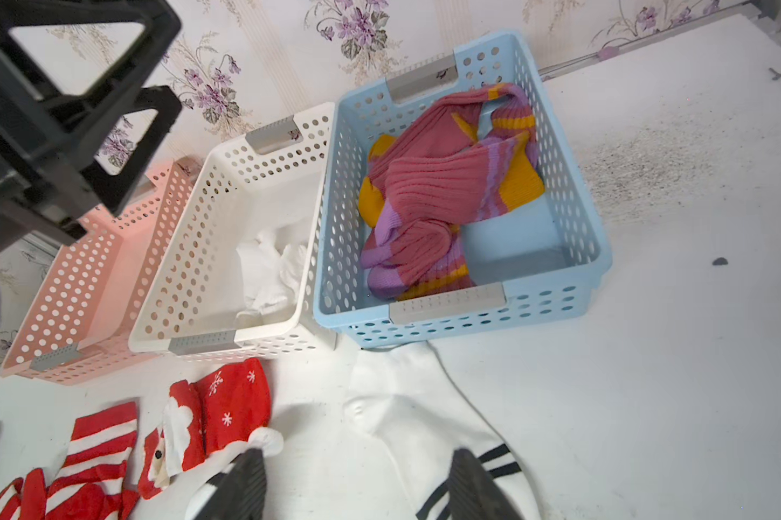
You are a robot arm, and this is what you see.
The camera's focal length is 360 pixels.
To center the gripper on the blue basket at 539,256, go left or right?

Right.

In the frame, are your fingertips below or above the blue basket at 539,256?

Below.

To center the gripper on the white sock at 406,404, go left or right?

Right.

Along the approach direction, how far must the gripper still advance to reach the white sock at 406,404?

15.9 cm.

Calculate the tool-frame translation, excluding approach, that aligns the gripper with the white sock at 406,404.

4.5 cm to the right, then 14.7 cm down.

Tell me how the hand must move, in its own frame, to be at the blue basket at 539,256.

16.7 cm to the right, then 5.4 cm down, then 23.3 cm forward.

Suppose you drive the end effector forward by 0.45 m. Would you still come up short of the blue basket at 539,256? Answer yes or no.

No.

